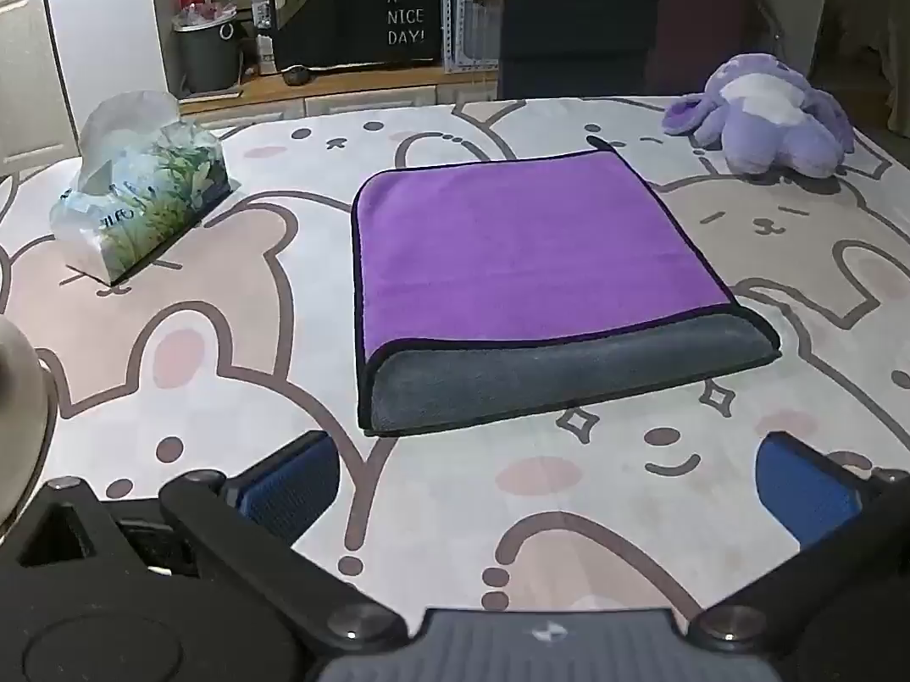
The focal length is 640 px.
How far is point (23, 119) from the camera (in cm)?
176.4
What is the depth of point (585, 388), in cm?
41.7
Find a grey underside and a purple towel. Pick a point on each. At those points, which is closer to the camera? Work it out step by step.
Grey underside: at (424, 388), depth ~ 39.0 cm
Purple towel: at (532, 257), depth ~ 53.0 cm
Depths: 39.0 < 53.0
Closer: grey underside
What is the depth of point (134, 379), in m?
0.39
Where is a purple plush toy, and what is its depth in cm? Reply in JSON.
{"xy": [768, 116], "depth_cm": 67.0}
